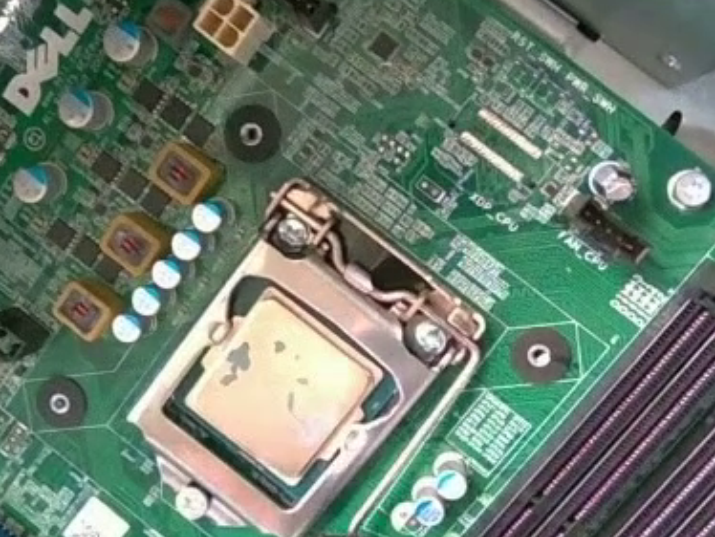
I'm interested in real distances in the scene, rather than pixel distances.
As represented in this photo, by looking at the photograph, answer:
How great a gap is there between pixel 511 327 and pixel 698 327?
3.5 cm

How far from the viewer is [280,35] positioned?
154mm

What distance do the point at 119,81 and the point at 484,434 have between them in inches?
4.20

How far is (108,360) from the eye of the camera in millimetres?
164

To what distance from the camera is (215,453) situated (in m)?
0.158

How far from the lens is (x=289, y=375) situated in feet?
0.506

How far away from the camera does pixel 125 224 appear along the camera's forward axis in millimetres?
153

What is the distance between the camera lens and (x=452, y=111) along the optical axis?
0.500ft

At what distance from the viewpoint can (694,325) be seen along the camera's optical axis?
14.7cm

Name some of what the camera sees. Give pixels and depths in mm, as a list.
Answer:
- motherboard (509, 287): 155 mm

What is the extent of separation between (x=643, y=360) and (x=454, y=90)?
0.065 m

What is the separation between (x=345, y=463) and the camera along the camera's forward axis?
15.7 centimetres

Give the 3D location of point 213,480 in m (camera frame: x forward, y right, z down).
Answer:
(0.159, -0.031, 0.045)

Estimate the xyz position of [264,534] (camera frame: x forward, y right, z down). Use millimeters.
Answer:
(165, -21, 59)

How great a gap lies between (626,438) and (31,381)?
12.8 cm
